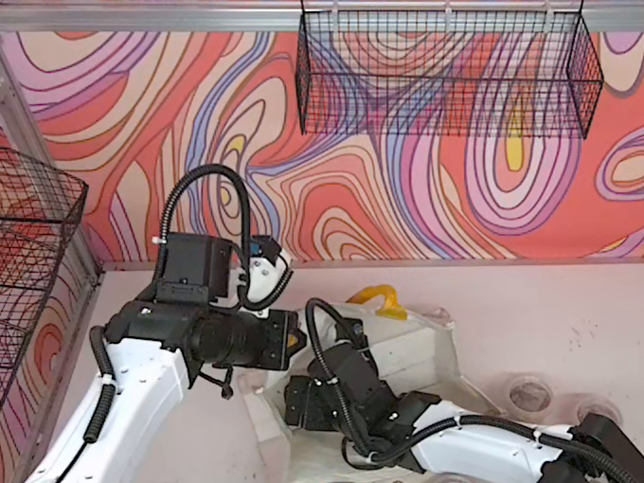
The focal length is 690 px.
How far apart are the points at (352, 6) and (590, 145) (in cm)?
43.6
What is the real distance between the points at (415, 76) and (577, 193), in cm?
34.7
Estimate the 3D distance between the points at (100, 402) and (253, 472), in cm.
47.7
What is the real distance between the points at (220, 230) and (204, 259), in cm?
56.9
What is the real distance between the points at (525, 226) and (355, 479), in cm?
58.2
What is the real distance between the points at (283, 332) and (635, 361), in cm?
62.7
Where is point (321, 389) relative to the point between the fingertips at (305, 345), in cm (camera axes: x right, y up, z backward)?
2.7, -4.8, 7.2
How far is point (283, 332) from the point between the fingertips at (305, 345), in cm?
10.9
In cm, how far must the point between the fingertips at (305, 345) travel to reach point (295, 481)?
16.4
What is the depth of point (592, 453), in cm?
62.5
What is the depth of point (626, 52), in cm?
97.8
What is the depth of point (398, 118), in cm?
105.5
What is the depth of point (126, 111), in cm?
103.1
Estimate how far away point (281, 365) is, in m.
0.737
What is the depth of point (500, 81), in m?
1.017
